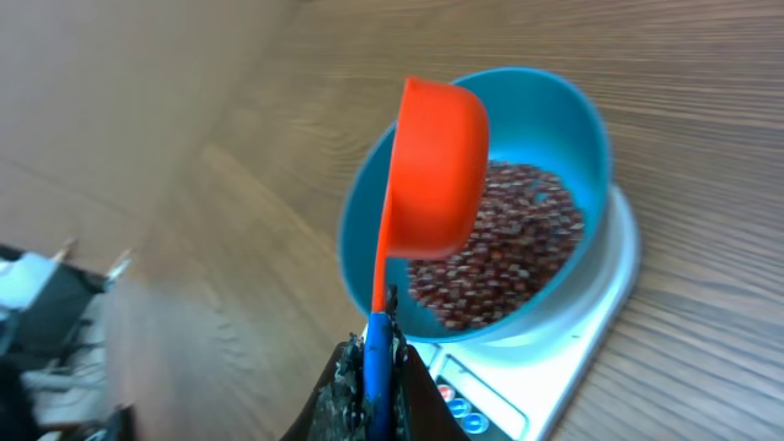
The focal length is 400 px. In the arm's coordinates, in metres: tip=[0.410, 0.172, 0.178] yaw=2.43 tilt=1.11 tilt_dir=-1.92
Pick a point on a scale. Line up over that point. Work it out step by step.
Scale: pixel (507, 380)
Spot straight below the gripper: (581, 427)
Error right in the image ≈ -0.031 m
Error up in the image ≈ 0.026 m
Image right, in the arm's axes = (cos(yaw), sin(yaw)) = (cos(2.43), sin(2.43)) = (-0.757, 0.653)
Image up, in the arm's axes = (-sin(yaw), cos(yaw)) = (-0.653, -0.757)
Move = error right × image right + error up × image up = -0.031 × (-0.757, 0.653) + 0.026 × (-0.653, -0.757) = (0.006, -0.040) m
Goal = tip + move = (0.410, 0.172) + (0.006, -0.040) = (0.416, 0.132) m
Distance to move = √(0.006² + (-0.040)²) = 0.040 m
Already lined up (within 0.02 m)? 0.040 ≥ 0.02, so no
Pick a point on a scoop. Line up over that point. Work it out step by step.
Scoop: pixel (442, 136)
Spot straight below the gripper: (581, 427)
Error right in the image ≈ 0.017 m (as if seen from straight overhead; perspective puts the point's pixel left of the landing spot)
Error up in the image ≈ 0.068 m
Image right, in the arm's axes = (cos(yaw), sin(yaw)) = (cos(2.43), sin(2.43)) = (-0.757, 0.653)
Image up, in the arm's axes = (-sin(yaw), cos(yaw)) = (-0.653, -0.757)
Move = error right × image right + error up × image up = 0.017 × (-0.757, 0.653) + 0.068 × (-0.653, -0.757) = (-0.057, -0.040) m
Goal = tip + move = (0.410, 0.172) + (-0.057, -0.040) = (0.353, 0.132) m
Distance to move = √((-0.057)² + (-0.040)²) = 0.070 m
Already lined up (within 0.02 m)? 0.070 ≥ 0.02, so no
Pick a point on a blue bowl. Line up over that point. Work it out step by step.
Blue bowl: pixel (548, 135)
Spot straight below the gripper: (581, 427)
Error right in the image ≈ 0.032 m (as if seen from straight overhead; perspective puts the point's pixel left of the landing spot)
Error up in the image ≈ 0.159 m
Image right, in the arm's axes = (cos(yaw), sin(yaw)) = (cos(2.43), sin(2.43)) = (-0.757, 0.653)
Image up, in the arm's axes = (-sin(yaw), cos(yaw)) = (-0.653, -0.757)
Move = error right × image right + error up × image up = 0.032 × (-0.757, 0.653) + 0.159 × (-0.653, -0.757) = (-0.128, -0.099) m
Goal = tip + move = (0.410, 0.172) + (-0.128, -0.099) = (0.282, 0.073) m
Distance to move = √((-0.128)² + (-0.099)²) = 0.162 m
Already lined up (within 0.02 m)? 0.162 ≥ 0.02, so no
